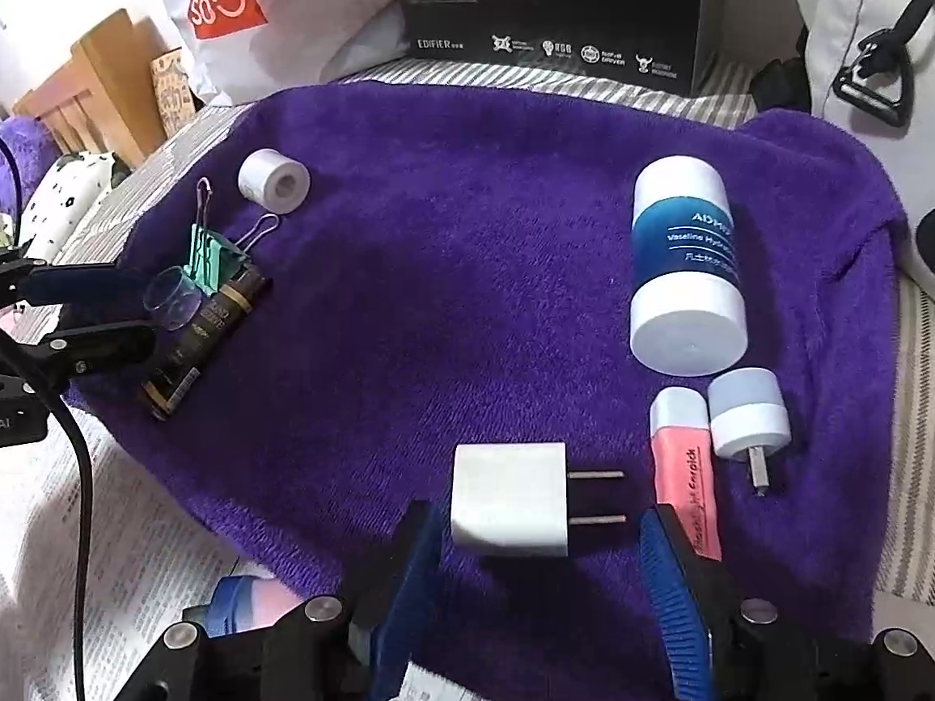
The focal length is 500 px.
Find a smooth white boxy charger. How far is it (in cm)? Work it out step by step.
Location: (508, 501)
Endpoints: (538, 443), (538, 555)
Size in the image = 555 − 443 = 112 px
Actual size ≈ 2.8 cm
Distance from the camera = focal length × actual size ÷ size in the image = 500 × 2.8 ÷ 112 = 12.5 cm
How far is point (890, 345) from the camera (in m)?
0.124
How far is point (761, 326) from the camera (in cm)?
16.5
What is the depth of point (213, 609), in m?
0.115
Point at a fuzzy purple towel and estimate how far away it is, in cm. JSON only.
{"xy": [492, 259], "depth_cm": 19.0}
